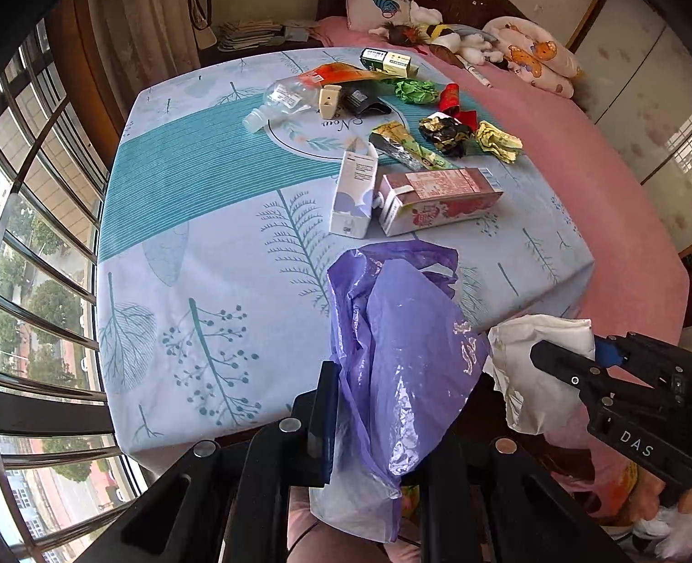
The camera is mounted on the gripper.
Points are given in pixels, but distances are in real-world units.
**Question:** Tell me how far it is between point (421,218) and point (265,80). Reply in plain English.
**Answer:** Around 0.383 m, point to point.

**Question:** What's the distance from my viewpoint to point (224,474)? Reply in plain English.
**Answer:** Roughly 0.060 m from the viewpoint.

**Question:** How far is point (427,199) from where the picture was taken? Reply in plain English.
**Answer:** 0.233 m or so.

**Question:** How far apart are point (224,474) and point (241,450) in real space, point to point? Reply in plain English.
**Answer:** Roughly 0.010 m.

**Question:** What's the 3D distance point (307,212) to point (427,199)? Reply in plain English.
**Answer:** Estimated: 0.116 m.

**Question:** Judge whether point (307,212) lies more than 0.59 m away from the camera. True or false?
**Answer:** false

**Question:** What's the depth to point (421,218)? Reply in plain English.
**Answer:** The camera is 0.256 m from point (421,218).

